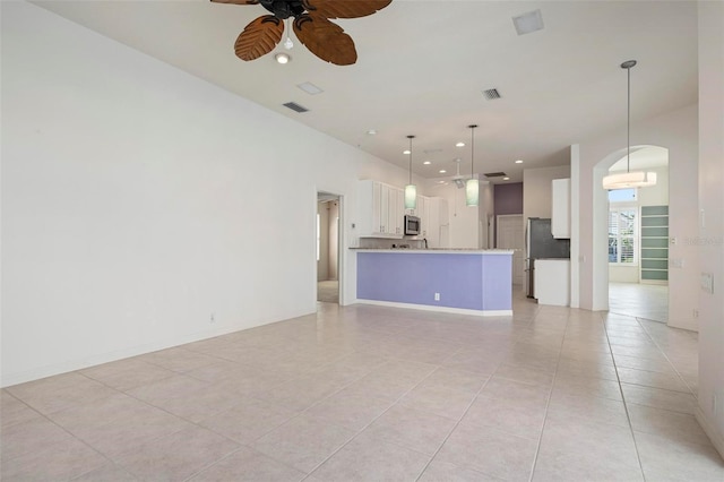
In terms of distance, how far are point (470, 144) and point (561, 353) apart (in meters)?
4.19

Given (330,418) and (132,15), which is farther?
(132,15)

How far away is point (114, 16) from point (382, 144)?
14.6 feet

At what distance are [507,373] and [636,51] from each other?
11.0 ft

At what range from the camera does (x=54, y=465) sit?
1.83 metres

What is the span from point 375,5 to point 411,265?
4.87 meters

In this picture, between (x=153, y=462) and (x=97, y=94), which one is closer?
(x=153, y=462)

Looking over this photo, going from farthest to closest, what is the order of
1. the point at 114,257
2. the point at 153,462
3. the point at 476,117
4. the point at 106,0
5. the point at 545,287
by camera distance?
the point at 545,287 > the point at 476,117 > the point at 114,257 > the point at 106,0 > the point at 153,462

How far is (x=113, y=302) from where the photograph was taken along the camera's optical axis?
345 centimetres

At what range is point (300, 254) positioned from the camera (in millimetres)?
5668

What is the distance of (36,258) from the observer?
2.97 m

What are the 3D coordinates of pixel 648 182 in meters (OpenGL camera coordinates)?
(4.00, 0.81, -4.93)

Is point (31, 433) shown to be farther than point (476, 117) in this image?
No

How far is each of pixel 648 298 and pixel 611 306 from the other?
1939 mm

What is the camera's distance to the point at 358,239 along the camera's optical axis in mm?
7055

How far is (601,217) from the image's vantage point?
6.45 meters

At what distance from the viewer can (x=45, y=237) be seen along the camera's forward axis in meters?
3.01

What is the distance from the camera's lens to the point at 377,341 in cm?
418

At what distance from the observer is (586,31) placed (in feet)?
10.3

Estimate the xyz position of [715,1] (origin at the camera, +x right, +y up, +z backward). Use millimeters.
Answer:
(1987, 1345, -1986)

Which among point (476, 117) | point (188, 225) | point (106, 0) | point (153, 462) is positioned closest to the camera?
point (153, 462)

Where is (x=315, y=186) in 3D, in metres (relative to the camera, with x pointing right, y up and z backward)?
(-0.80, 0.93, -5.98)

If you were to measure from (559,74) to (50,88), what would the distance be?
4.99 m
